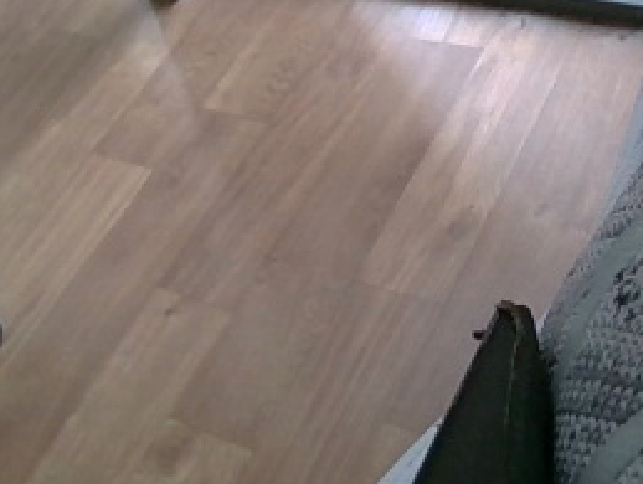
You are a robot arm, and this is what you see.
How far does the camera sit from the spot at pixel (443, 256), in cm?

101.0 centimetres

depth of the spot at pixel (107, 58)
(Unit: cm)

144.3 centimetres

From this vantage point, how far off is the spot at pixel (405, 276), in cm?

101.3 centimetres

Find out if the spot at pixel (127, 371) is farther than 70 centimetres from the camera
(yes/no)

Yes

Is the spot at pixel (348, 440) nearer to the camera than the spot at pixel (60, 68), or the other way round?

The spot at pixel (348, 440)

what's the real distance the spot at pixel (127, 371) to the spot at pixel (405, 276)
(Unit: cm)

30.5 centimetres

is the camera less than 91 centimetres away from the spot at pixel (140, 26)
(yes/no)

No

